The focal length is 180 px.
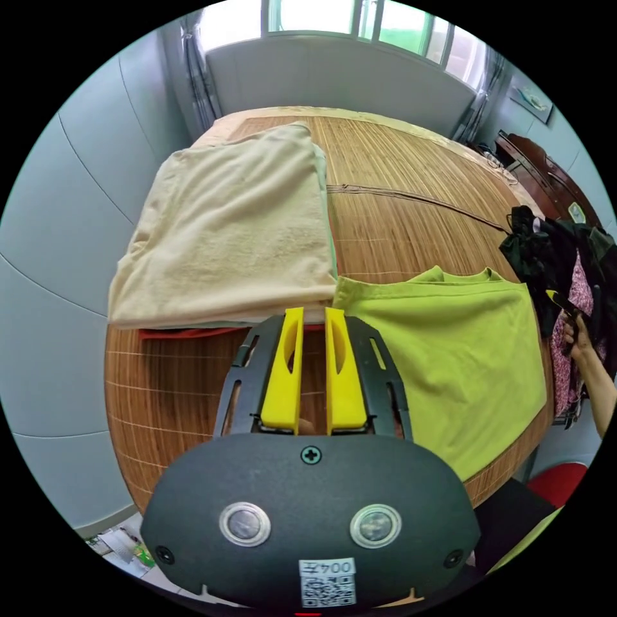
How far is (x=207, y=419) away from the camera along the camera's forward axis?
0.216 metres

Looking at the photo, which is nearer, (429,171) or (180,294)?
(180,294)

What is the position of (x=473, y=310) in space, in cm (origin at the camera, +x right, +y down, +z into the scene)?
(31.4, -0.9, 26.6)

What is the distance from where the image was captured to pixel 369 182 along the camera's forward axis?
363 millimetres

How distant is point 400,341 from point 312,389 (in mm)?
144

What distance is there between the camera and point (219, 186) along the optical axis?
0.203 meters

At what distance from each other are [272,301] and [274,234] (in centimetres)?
9.3

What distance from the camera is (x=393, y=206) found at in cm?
34.2

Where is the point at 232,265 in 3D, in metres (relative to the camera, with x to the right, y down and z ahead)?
(-0.091, -0.058, 0.195)

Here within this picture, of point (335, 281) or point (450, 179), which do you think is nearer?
point (335, 281)

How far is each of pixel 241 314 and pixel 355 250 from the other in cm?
22.0

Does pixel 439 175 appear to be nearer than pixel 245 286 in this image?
No

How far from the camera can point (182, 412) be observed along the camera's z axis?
0.691 ft

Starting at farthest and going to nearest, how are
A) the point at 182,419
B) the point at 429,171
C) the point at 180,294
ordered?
the point at 429,171 > the point at 182,419 > the point at 180,294

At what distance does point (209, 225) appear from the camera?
0.190 m

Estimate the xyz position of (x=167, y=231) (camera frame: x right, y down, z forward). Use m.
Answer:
(-0.197, -0.113, 0.185)

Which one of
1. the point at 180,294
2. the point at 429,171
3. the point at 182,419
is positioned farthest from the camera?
the point at 429,171

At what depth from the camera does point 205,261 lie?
183 mm

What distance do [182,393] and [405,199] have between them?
599 mm

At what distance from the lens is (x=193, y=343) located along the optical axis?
243mm

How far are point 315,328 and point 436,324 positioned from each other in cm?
20.1

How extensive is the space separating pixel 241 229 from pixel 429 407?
14.55 inches

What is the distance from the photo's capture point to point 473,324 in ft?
0.864
